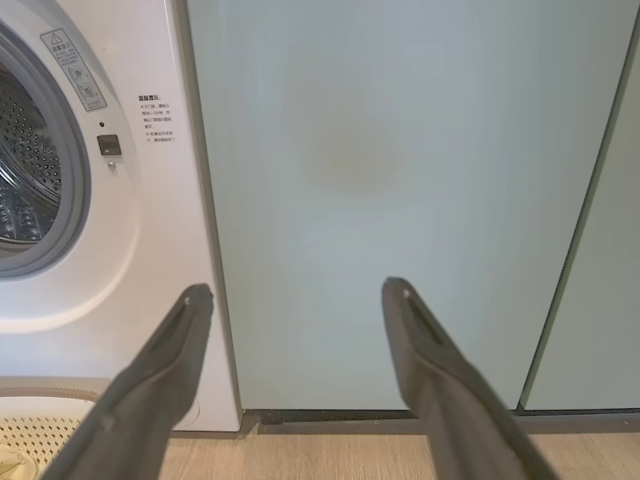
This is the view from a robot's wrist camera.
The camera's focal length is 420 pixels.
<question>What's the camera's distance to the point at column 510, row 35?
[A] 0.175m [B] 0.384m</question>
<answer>B</answer>
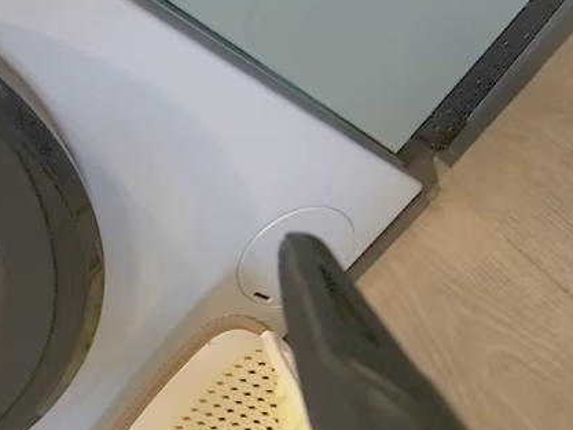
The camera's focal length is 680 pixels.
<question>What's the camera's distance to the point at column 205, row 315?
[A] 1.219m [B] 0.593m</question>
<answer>B</answer>
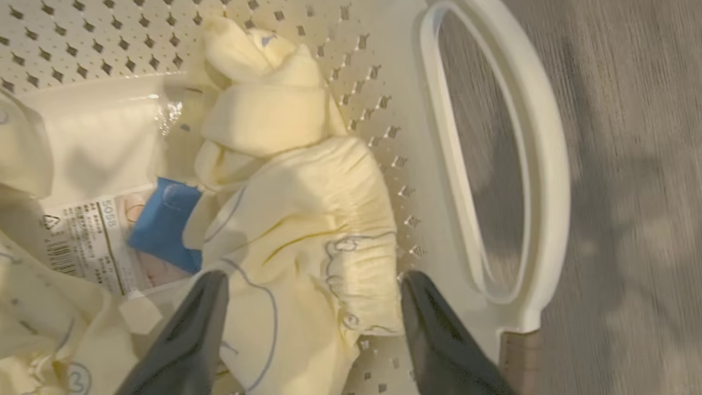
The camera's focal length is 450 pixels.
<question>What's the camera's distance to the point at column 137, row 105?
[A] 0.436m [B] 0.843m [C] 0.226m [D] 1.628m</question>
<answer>C</answer>
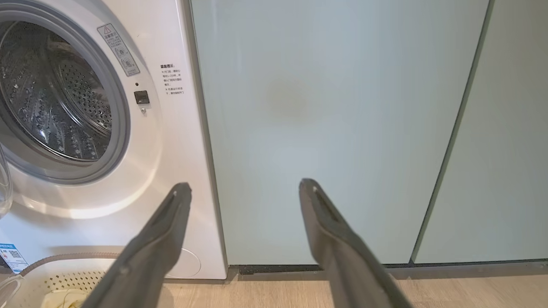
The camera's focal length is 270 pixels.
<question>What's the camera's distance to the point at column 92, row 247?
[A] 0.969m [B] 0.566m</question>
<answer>B</answer>
